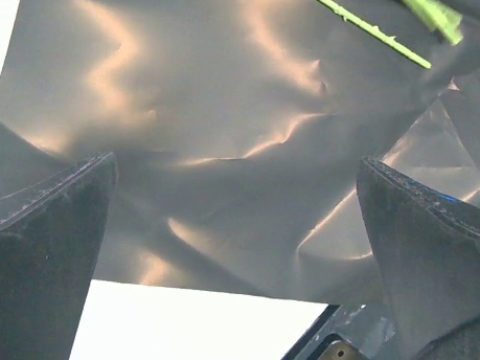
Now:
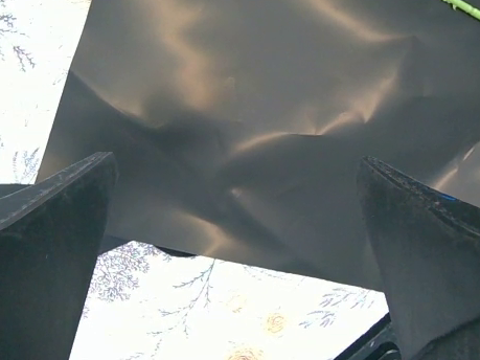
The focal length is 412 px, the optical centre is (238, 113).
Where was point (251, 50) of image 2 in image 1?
[172, 72]
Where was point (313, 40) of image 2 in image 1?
[230, 58]
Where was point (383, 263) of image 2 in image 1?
on the gripper
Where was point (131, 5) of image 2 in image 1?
[51, 37]
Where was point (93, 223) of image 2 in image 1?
on the gripper
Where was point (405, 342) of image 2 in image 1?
on the gripper
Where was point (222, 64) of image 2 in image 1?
[145, 86]
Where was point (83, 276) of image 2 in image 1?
on the gripper
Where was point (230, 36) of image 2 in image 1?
[151, 59]
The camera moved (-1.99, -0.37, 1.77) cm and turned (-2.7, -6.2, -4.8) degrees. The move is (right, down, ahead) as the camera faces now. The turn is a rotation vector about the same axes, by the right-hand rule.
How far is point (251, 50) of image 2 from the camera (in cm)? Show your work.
Same point in image 1: (172, 72)
Lens distortion: small
Corrected for the turn = (172, 72) rotated by (2.7, 6.2, 4.8) degrees = (221, 49)
Disparity in x = 221 - 251 = -30 px
Pixels from centre = 221 - 238 = -17 px
Depth = (focal length * move right - pixels from centre * move ahead) / disparity = (412 * (-1.99) - (-17) * 1.77) / (-30) = (-819.88 - (-30.09)) / (-30) = -789.79 / (-30) = 26.3 cm
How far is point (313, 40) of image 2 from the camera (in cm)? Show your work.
Same point in image 1: (230, 58)
Lens distortion: small
Corrected for the turn = (230, 58) rotated by (2.7, 6.2, 4.8) degrees = (280, 39)
Disparity in x = 280 - 313 = -33 px
Pixels from centre = 280 - 238 = 42 px
Depth = (focal length * move right - pixels from centre * move ahead) / disparity = (412 * (-1.99) - 42 * 1.77) / (-33) = (-819.88 - 74.34) / (-33) = -894.22 / (-33) = 27.1 cm
